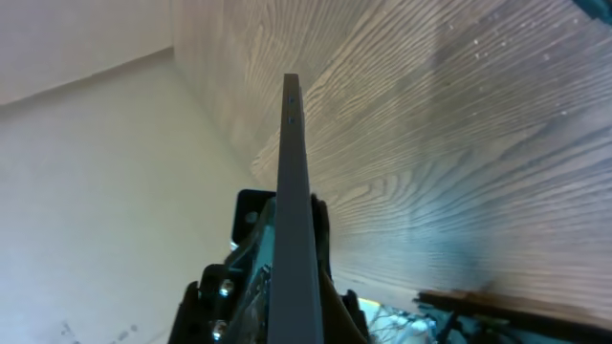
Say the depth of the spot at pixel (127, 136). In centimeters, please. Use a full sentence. The spot at pixel (127, 136) appears at a camera distance of 79.7 cm.
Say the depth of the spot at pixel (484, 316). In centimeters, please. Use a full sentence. The spot at pixel (484, 316) appears at a camera distance of 37.8 cm.
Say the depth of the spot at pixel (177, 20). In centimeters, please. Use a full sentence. The spot at pixel (177, 20) appears at a camera distance of 69.6 cm.
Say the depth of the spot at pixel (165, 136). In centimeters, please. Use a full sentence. The spot at pixel (165, 136) appears at a camera distance of 83.5 cm.
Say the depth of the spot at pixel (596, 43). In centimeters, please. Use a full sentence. The spot at pixel (596, 43) appears at a camera distance of 18.7 cm.
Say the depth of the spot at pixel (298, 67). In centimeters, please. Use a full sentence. The spot at pixel (298, 67) appears at a camera distance of 43.3 cm.
